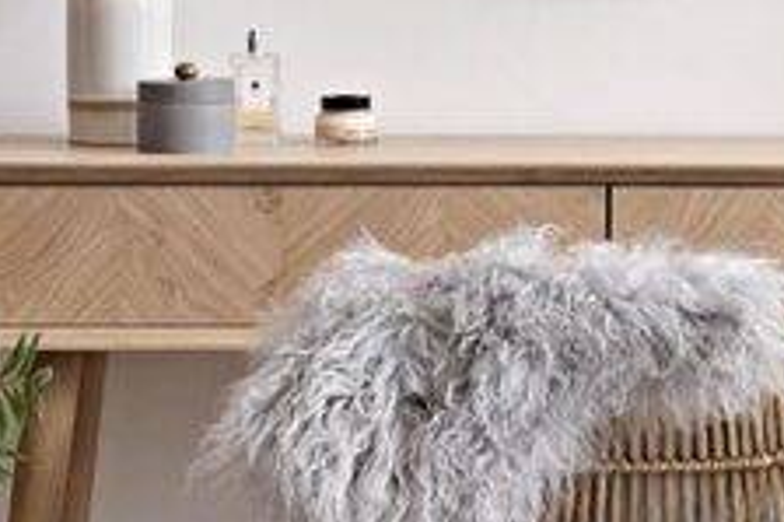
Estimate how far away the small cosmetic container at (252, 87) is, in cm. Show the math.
Edges: (253, 26), (264, 136)
Actual span ≈ 11.5 cm
Apparent span = √((264 - 253)² + (136 - 26)²) = 111 px
Focal length ≈ 2840 px
Distance = focal length · actual span / apparent span = 2840 · 11.5 / 111 = 294.2 cm
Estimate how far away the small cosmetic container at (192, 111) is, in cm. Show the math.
Edges: (135, 115), (237, 115)
Actual span ≈ 10.0 cm
Apparent span = 237 - 135 = 102 px
Distance = focal length · actual span / apparent span = 2840 · 10.0 / 102 = 278.4 cm
